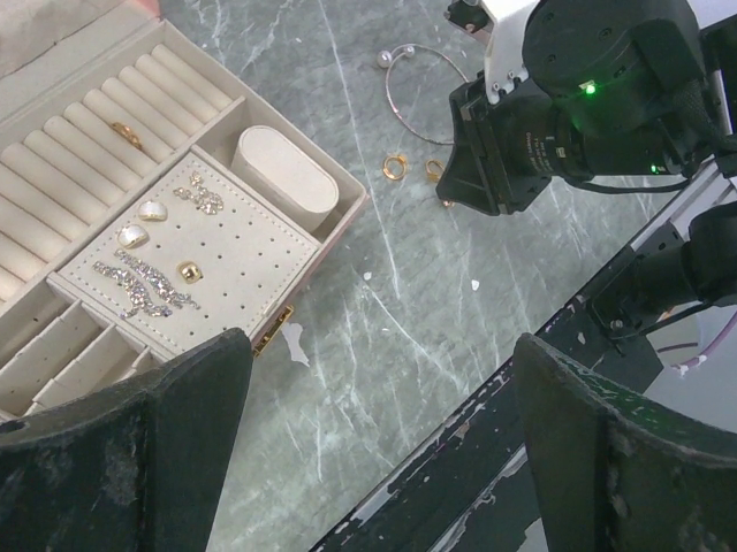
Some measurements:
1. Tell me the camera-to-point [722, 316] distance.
58.0cm.
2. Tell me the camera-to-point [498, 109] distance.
33.6cm.
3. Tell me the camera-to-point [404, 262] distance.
43.1cm.
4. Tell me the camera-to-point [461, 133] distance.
36.5cm.
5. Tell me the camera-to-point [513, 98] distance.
33.4cm.
